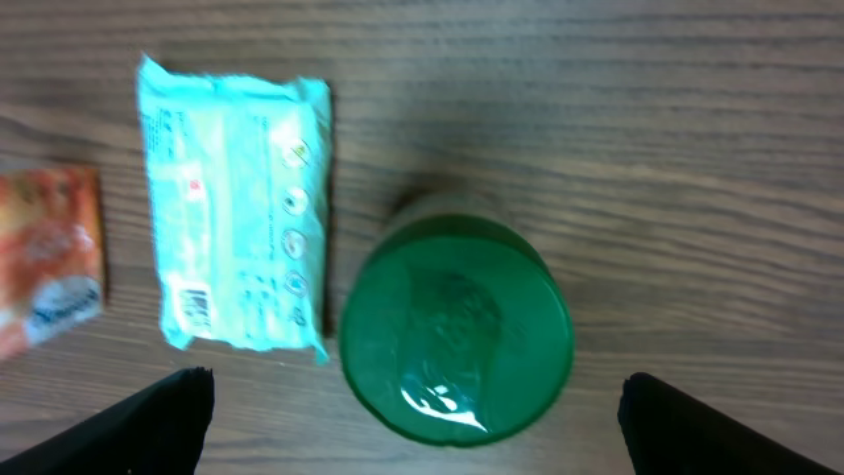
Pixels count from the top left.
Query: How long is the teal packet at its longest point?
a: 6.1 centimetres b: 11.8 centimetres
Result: b
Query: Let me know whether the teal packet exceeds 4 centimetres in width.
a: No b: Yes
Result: b
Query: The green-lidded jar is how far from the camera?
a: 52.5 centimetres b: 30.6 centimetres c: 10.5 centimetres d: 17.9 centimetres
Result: c
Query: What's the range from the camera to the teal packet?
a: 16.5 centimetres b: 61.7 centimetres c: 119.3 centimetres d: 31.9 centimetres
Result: a
